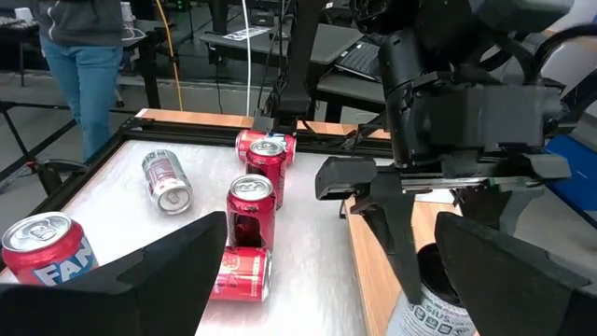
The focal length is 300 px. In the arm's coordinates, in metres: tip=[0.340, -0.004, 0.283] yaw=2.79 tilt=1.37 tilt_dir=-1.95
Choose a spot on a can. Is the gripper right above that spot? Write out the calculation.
Can: at (171, 189)
Spot straight below the gripper: below the picture
Offset right in the picture ≈ -0.193 m
Offset up in the picture ≈ 0.304 m
Picture right, in the arm's axes = (cos(yaw), sin(yaw)) = (cos(2.79), sin(2.79)) = (-0.939, 0.344)
Picture up, in the arm's axes = (-sin(yaw), cos(yaw)) = (-0.344, -0.939)
Move = offset right × picture right + offset up × picture up = -0.193 × (-0.939, 0.344) + 0.304 × (-0.344, -0.939) = (0.077, -0.352) m
New position = tip + move = (0.340, -0.004) + (0.077, -0.352) = (0.417, -0.356) m
Length of the move = √(0.077² + (-0.352)²) = 0.360 m
Lined up (within 0.02 m)? 0.360 ≥ 0.02, so no
